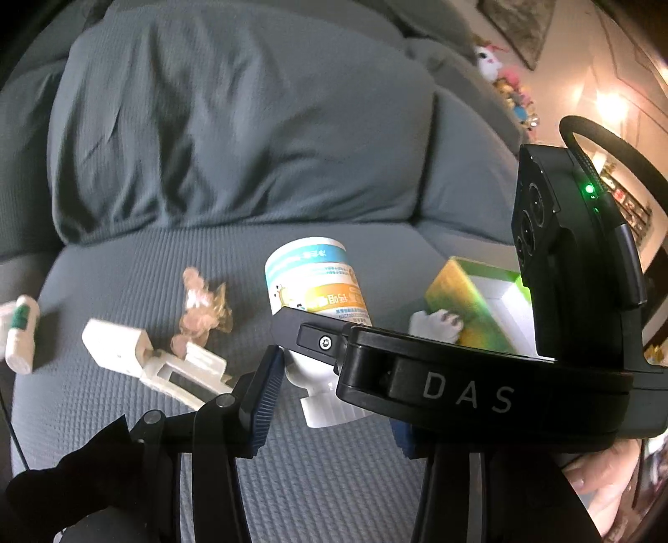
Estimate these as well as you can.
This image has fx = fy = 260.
[request] In this image, which is closer: the spot at pixel x=532, y=190 or the spot at pixel x=174, y=238?
[reply] The spot at pixel x=532, y=190
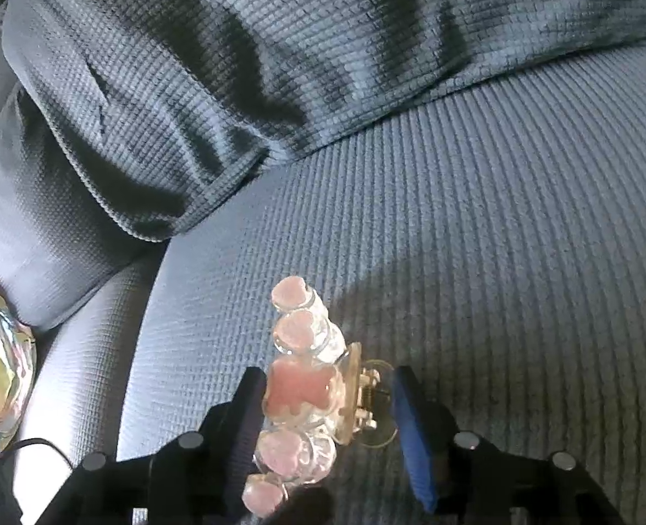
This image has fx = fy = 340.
[request] In this image, which is closer: the spot at pixel x=185, y=230 or the spot at pixel x=215, y=107?
[reply] The spot at pixel x=215, y=107
